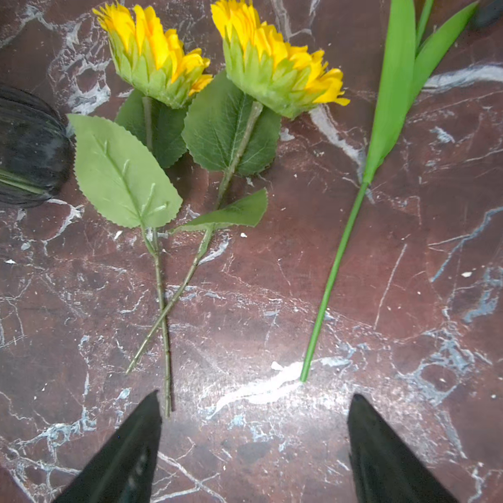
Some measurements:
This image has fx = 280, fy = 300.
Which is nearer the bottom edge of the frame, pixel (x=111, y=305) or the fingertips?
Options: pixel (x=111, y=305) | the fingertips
the fingertips

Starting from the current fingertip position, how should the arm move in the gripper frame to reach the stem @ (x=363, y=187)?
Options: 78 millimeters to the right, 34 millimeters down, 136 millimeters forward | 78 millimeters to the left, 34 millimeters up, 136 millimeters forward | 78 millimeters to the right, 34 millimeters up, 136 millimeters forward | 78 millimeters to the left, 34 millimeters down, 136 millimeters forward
78 millimeters to the right, 34 millimeters up, 136 millimeters forward

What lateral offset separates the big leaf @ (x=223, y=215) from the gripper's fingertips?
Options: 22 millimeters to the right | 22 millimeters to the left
22 millimeters to the left

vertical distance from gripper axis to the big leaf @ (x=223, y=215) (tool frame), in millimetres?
16 millimeters up.

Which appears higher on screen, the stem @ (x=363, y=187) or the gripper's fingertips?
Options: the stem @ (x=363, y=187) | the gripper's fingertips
the stem @ (x=363, y=187)

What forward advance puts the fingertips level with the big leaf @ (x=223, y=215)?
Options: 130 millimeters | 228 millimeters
130 millimeters

